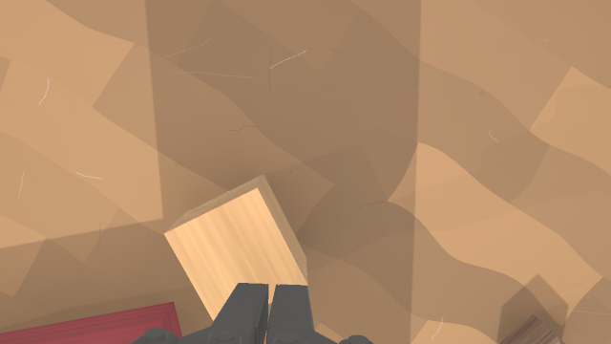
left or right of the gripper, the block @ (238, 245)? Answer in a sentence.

With respect to the fingers, the block @ (238, 245) is located on the left.

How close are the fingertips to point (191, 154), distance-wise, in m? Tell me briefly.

Straight-line range from the fingertips to point (191, 154): 0.067 m.

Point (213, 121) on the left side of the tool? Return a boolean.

True

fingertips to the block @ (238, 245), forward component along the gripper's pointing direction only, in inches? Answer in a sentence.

Looking down the gripper's axis, the fingertips are behind the block @ (238, 245) by 0.5 in.

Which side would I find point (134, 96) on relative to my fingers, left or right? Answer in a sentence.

To bring the tool in line with point (134, 96), nudge it left.

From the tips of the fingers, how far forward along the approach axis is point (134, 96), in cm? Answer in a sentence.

The along-axis distance from the fingertips to point (134, 96) works out to 3.7 cm.

